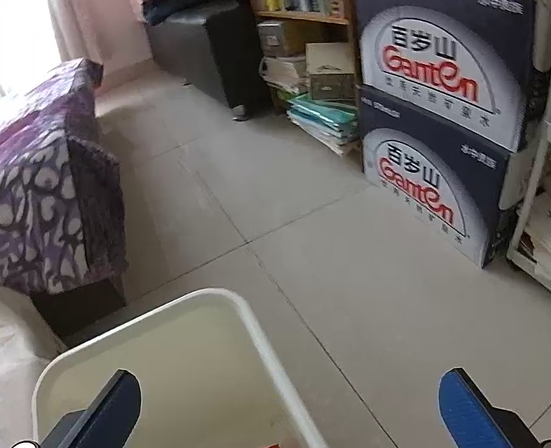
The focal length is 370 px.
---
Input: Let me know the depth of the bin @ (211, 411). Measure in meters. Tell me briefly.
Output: Roughly 0.395 metres.
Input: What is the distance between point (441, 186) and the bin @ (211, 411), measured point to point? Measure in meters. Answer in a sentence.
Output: That's roughly 0.520 metres.
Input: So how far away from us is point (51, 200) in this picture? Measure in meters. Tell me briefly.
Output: Approximately 0.480 metres.
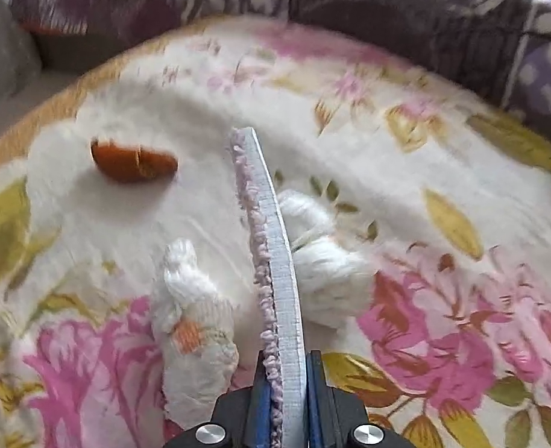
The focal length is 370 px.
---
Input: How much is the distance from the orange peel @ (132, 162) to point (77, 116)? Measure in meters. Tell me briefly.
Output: About 0.149 metres.
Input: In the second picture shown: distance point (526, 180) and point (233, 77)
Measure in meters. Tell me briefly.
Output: Estimated: 0.243 metres.
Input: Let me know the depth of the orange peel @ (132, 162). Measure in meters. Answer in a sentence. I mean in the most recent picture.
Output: Its depth is about 0.232 metres.
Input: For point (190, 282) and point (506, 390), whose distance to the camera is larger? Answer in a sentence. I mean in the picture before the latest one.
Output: That would be point (190, 282).
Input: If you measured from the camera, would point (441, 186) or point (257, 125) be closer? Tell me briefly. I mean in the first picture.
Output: Closer: point (441, 186)
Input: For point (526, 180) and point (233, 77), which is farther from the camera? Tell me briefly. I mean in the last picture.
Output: Looks like point (233, 77).
